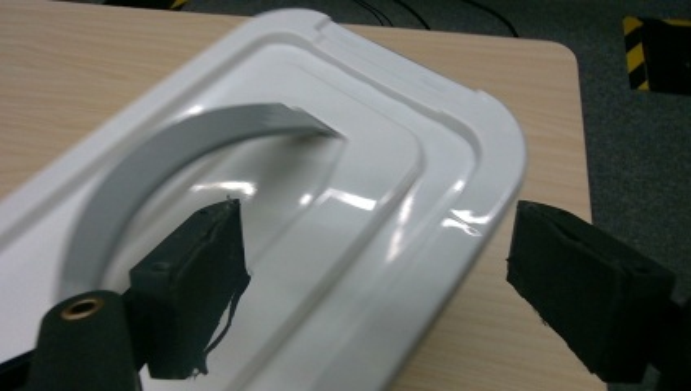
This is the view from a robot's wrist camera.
the spot at pixel (475, 364) distance from lens:
22 cm
the spot at pixel (657, 238) observed depth:
86 cm
the spot at pixel (598, 44) distance from viewpoint:
116 cm
depth offset the spot at pixel (607, 199) relative to the spot at pixel (664, 303):
86 cm
the spot at pixel (108, 80) camera depth:
38 cm
the spot at pixel (98, 114) z distance from camera:
36 cm
